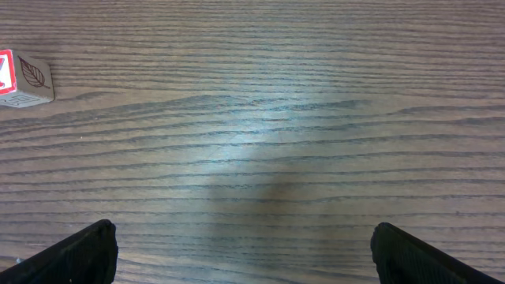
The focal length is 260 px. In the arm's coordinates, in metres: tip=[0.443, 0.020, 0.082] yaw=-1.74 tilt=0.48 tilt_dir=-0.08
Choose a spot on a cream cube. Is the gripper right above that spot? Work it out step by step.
Cream cube: at (27, 91)
Going straight down, the gripper lands at: (256, 196)
Error right in the image ≈ -0.158 m
Error up in the image ≈ 0.071 m
Image right, in the arm's axes = (cos(yaw), sin(yaw)) = (cos(-1.74), sin(-1.74)) = (-0.168, -0.986)
Image up, in the arm's axes = (-sin(yaw), cos(yaw)) = (0.986, -0.168)
Move = error right × image right + error up × image up = -0.158 × (-0.168, -0.986) + 0.071 × (0.986, -0.168) = (0.097, 0.144) m
Goal = tip + move = (0.443, 0.020) + (0.097, 0.144) = (0.540, 0.164) m
Length of the move = √(0.097² + 0.144²) = 0.174 m
Lined up (within 0.02 m)? 0.174 ≥ 0.02, so no
